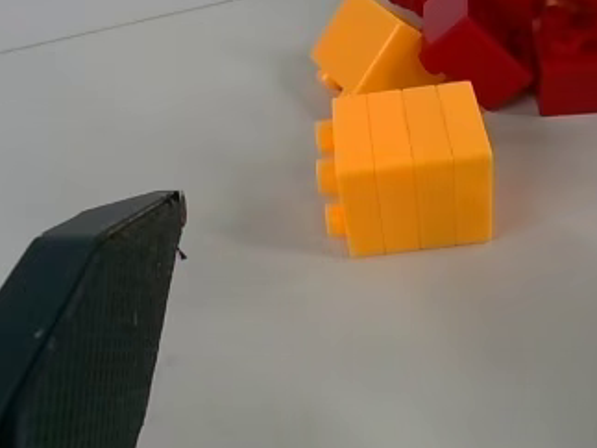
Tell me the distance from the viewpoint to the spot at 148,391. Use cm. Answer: 9.2 cm.
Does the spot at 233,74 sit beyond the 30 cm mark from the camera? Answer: No.
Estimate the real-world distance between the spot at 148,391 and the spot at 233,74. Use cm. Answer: 17.4 cm.
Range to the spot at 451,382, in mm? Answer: 152 mm.
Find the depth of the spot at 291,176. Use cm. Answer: 20.8 cm.
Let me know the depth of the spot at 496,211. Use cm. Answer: 18.7 cm.
